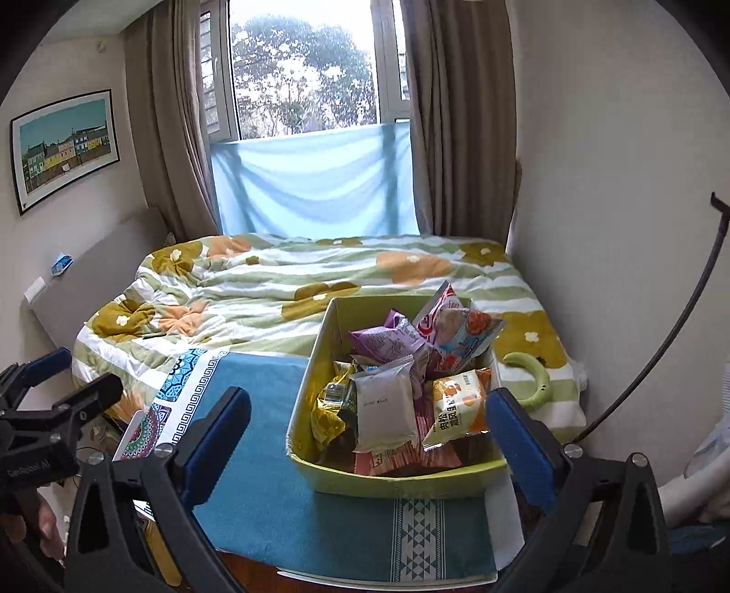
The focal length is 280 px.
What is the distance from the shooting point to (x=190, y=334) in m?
0.946

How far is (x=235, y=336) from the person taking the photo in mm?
894

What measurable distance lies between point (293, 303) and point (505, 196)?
3.866ft

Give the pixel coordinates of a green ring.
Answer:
(531,378)

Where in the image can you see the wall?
(615, 205)

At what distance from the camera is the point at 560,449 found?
69 mm

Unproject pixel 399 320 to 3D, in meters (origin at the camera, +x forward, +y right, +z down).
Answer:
(0.401, 0.047, 0.013)

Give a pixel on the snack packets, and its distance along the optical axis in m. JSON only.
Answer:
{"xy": [402, 388], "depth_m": 0.303}

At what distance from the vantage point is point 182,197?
1.302 m

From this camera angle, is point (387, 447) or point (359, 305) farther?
point (359, 305)

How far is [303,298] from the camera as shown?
40.79 inches

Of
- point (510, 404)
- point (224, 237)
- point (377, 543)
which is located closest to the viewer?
point (510, 404)

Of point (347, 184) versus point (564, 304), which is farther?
point (347, 184)

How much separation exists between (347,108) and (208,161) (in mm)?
865

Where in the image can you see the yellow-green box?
[397, 475]

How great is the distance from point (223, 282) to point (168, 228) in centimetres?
81.8

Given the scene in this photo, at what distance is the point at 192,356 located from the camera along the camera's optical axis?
1.895 feet

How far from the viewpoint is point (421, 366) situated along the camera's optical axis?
34.4 cm

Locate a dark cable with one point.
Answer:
(675, 329)

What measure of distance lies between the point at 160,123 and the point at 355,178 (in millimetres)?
1243

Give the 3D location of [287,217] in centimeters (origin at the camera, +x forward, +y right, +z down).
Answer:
(160.9, -48.5, -57.3)

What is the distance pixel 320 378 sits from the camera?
398 millimetres
